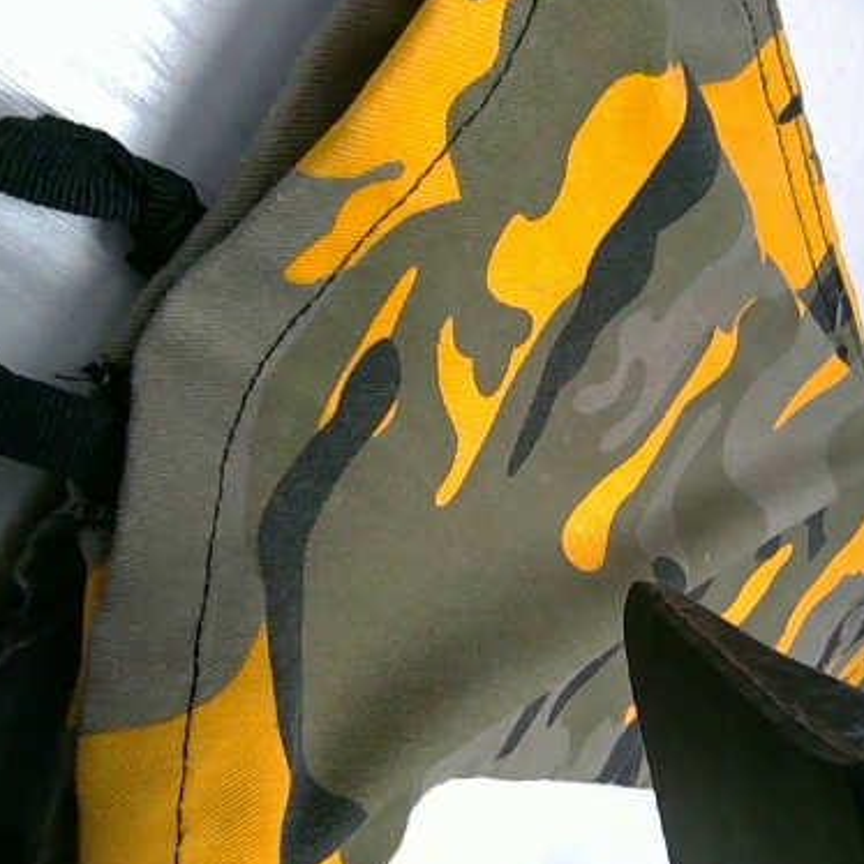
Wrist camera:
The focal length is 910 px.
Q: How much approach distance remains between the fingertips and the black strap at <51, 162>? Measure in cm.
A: 1.5 cm
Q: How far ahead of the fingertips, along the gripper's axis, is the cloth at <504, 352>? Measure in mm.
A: 55 mm
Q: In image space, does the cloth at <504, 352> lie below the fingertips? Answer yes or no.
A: no
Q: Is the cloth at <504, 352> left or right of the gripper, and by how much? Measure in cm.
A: right 2.4 cm
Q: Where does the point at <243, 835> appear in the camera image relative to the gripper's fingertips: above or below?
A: below
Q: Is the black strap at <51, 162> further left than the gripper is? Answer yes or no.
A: yes
